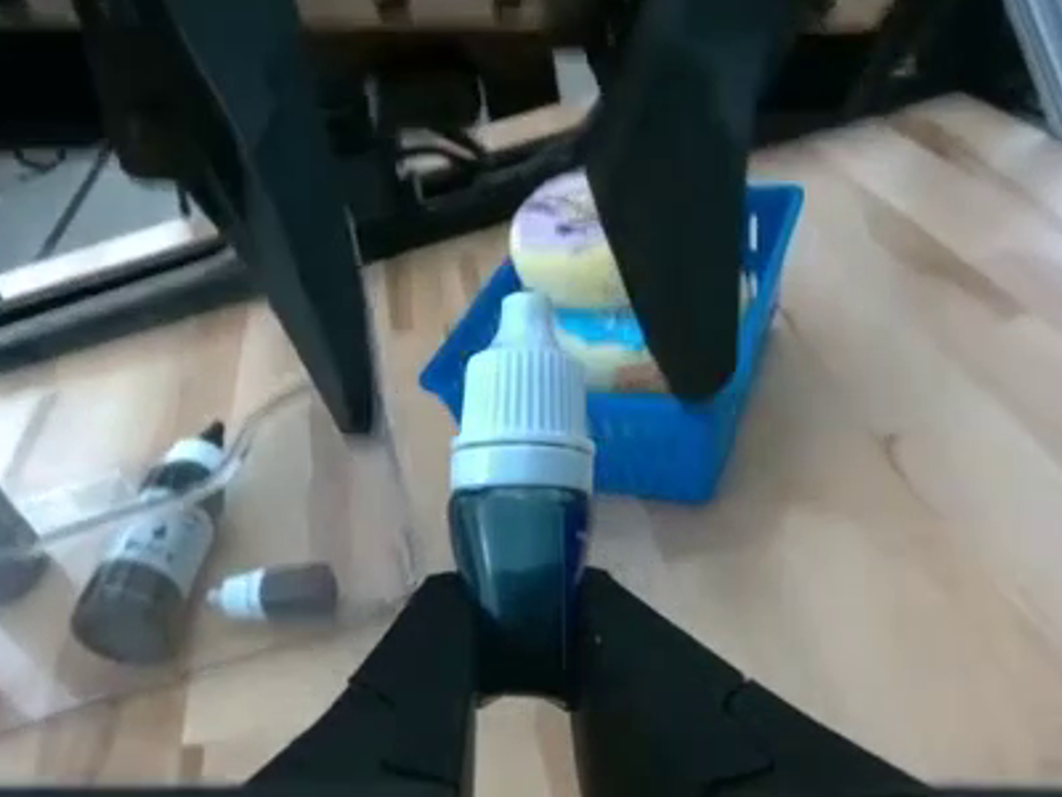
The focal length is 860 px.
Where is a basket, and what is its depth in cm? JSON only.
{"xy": [665, 437], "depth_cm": 29.0}
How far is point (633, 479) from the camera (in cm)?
31.3
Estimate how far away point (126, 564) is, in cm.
27.3
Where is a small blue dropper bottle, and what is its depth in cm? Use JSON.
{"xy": [524, 450], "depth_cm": 9.5}
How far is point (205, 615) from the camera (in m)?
0.296
